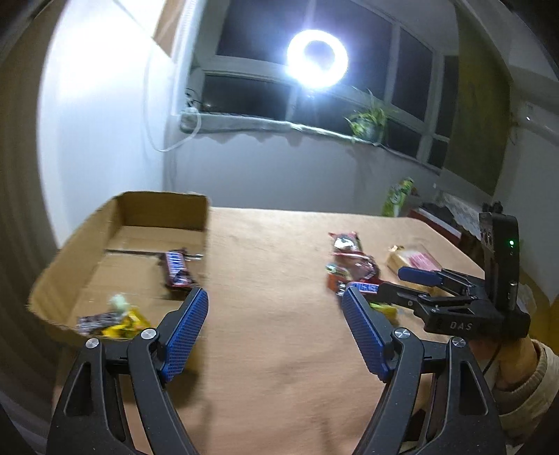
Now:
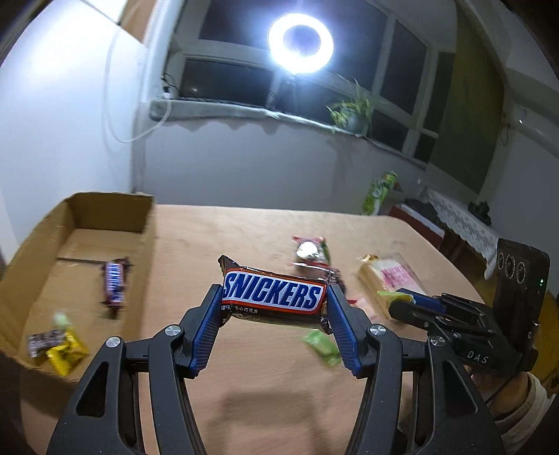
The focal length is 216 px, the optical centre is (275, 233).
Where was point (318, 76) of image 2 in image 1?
[334, 89]
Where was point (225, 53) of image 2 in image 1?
[243, 68]
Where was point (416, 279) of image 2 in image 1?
[438, 265]
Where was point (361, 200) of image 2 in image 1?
[381, 206]
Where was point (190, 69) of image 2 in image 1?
[210, 84]
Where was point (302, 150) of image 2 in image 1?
[325, 160]
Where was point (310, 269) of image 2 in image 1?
[349, 257]
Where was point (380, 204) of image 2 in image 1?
[399, 209]
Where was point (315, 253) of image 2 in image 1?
[350, 245]
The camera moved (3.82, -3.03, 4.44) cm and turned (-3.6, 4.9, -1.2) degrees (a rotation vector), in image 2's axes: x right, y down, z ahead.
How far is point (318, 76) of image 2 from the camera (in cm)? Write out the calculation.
In image 1: (334, 89)
Lens distortion: too large to triangulate
Depth by eye ≈ 131.7 cm
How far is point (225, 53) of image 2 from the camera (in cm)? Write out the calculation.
In image 1: (243, 68)
Lens distortion: too large to triangulate
Depth by eye ≈ 104.7 cm
